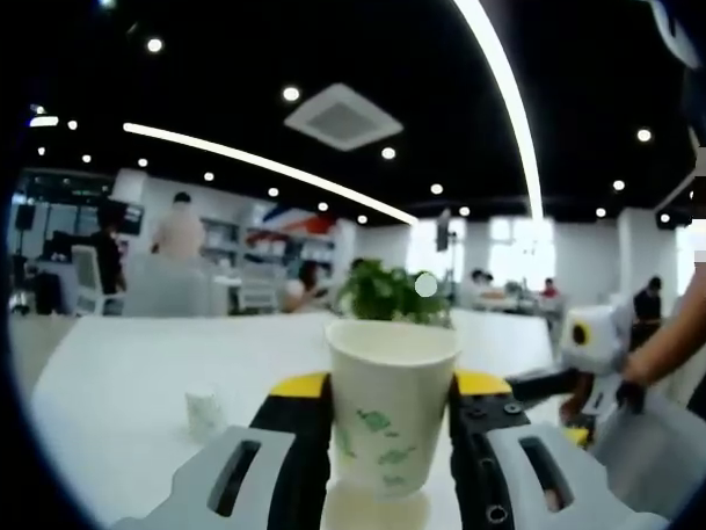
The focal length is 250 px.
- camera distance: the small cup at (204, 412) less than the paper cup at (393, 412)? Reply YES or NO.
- NO
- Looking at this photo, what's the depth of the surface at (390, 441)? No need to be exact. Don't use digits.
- eight centimetres
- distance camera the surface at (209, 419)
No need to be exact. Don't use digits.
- twenty-three centimetres
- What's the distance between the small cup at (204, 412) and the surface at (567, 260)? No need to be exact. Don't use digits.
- five hundred eighty centimetres
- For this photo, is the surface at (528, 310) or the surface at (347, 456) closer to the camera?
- the surface at (347, 456)
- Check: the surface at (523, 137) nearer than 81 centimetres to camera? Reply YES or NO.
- NO
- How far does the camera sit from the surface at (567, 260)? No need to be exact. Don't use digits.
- three hundred seventy-one centimetres
